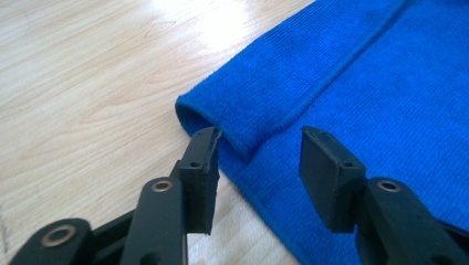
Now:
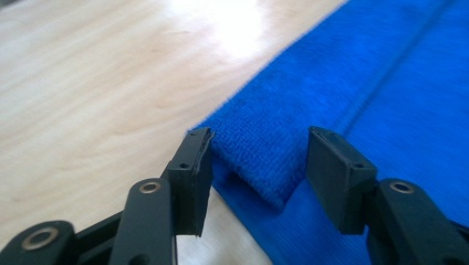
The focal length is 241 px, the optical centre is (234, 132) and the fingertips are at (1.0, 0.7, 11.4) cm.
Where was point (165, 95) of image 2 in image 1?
[155, 72]
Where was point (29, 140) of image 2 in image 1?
[31, 110]
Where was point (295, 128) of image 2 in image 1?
[267, 99]
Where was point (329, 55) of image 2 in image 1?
[298, 48]
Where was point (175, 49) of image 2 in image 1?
[164, 35]
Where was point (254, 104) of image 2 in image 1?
[235, 75]
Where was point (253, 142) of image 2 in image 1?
[232, 104]
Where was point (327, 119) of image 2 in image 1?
[290, 98]
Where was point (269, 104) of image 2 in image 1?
[247, 76]
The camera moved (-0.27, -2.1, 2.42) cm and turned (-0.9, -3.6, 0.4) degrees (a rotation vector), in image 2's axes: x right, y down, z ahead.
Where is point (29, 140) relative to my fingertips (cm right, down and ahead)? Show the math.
Same point in image 1: (31, 110)
Lens distortion: small
Without the rotation = (31, 110) rotated by (0.9, 3.6, -0.4) degrees = (55, 109)
Shift in y = 109 - 140 = -31 px
Pixels from centre = 109 - 132 = -23 px
Depth = (focal length · move down - pixels from centre · move ahead) / shift = (241 · (-2.1) - (-23) · 2.42) / (-31) = (-506.1 - (-55.66)) / (-31) = -450.44 / (-31) = 14.5 cm
Right of the camera ≈ -12.5 cm
Down from the camera ≈ 0.5 cm
Offset = (right, down, depth) - fingertips = (-12.5, 0.5, 14.5) - (1.0, 0.7, 11.4) = (-13.5, -0.2, 3.1) cm
Between the fingers? no
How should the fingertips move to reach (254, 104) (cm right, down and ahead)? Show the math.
Same point in image 1: (235, 75)
Lens distortion: small
Without the rotation = (235, 75) rotated by (0.9, 3.6, -0.4) degrees = (250, 71)
Shift in y = 71 - 104 = -33 px
Pixels from centre = 71 - 132 = -61 px
Depth = (focal length · move down - pixels from centre · move ahead) / shift = (241 · (-2.1) - (-61) · 2.42) / (-33) = (-506.1 - (-147.62)) / (-33) = -358.48 / (-33) = 10.9 cm
Right of the camera = (x - centre x) · depth / focal length = (254 - 234) · 10.9 / 241 = 0.9 cm
Down from the camera = (y - centre y) · depth / focal length = (104 - 132) · 10.9 / 241 = -1.3 cm
Offset = (right, down, depth) - fingertips = (0.9, -1.3, 10.9) - (1.0, 0.7, 11.4) = (-0.1, -2.0, -0.5) cm
Between the fingers? no
